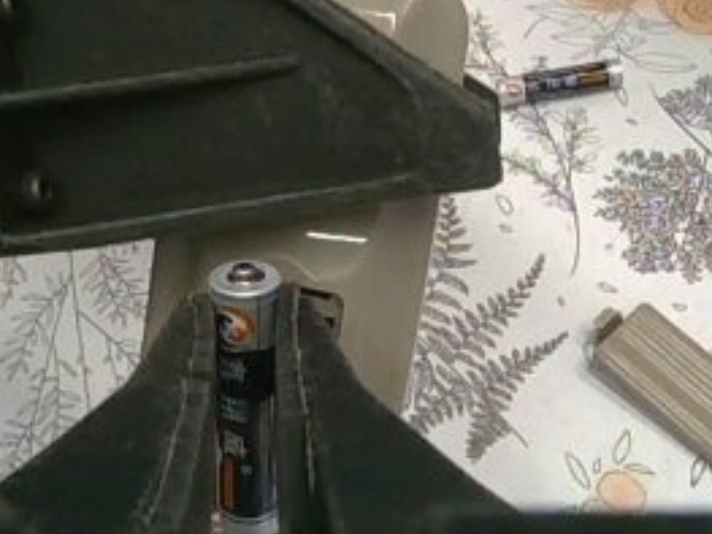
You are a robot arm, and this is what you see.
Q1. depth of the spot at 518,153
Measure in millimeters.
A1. Somewhere near 365 mm.

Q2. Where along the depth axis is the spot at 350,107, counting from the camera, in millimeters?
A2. Estimated at 165 mm.

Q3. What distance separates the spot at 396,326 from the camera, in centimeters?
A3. Depth: 18.5 cm.

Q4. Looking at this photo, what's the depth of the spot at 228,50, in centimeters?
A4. The camera is 16.3 cm from the spot at 228,50.

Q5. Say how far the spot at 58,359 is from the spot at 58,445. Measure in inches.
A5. Around 10.3 in.

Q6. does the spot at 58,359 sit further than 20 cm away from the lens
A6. Yep.

